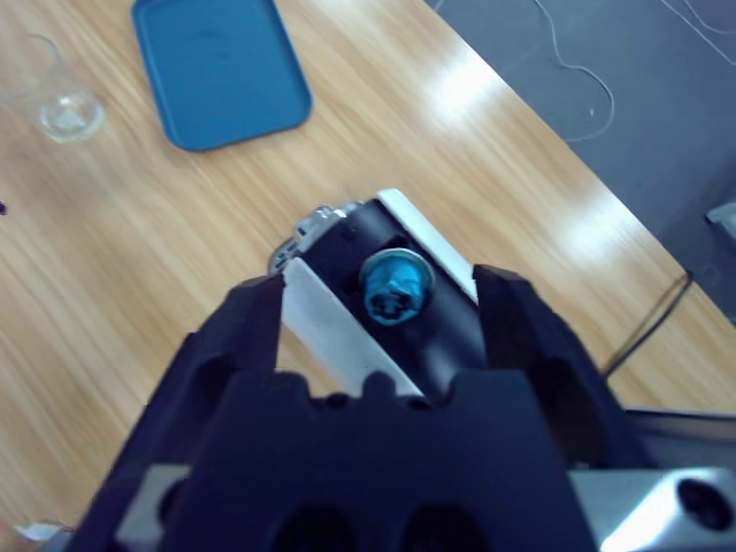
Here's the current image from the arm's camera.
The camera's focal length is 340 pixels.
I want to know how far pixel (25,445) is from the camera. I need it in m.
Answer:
around 0.309 meters
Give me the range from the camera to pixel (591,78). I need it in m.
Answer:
around 1.489 meters
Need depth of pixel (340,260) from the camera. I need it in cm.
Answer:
around 16.1 centimeters
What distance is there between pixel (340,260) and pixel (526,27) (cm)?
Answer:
around 189.8 centimeters
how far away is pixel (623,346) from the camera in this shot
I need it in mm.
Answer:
around 410 millimeters
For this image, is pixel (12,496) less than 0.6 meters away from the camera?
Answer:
yes
